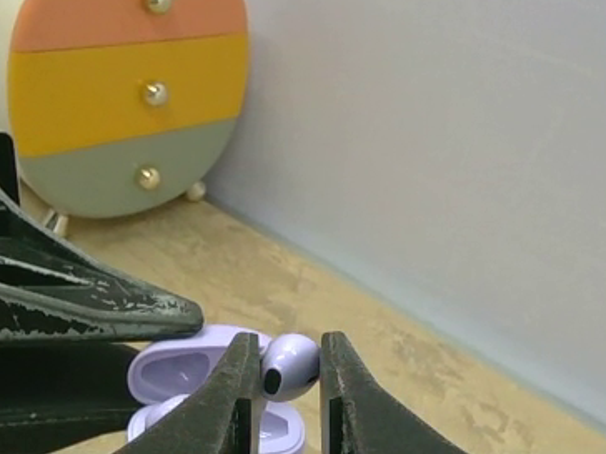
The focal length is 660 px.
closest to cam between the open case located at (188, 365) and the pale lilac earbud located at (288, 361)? the pale lilac earbud
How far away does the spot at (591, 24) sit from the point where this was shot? approx. 458 mm
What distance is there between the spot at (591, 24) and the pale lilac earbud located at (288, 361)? approx. 410 mm
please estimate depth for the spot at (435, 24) approx. 523 mm
